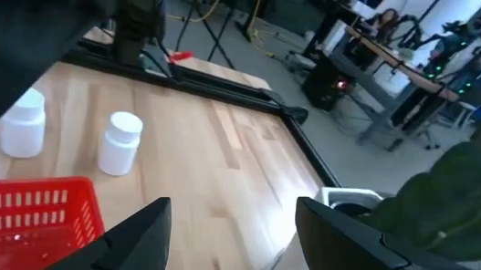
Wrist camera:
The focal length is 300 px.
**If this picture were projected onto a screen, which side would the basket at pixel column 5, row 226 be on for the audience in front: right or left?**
Left

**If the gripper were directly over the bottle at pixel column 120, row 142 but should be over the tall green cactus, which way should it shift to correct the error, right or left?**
Right

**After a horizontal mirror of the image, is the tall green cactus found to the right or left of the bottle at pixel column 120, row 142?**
Left

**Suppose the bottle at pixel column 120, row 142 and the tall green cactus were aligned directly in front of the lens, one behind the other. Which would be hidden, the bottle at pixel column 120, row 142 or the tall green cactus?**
The bottle

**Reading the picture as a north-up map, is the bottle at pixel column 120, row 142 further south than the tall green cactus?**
No

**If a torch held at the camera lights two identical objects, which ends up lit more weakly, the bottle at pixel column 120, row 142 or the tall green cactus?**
The bottle

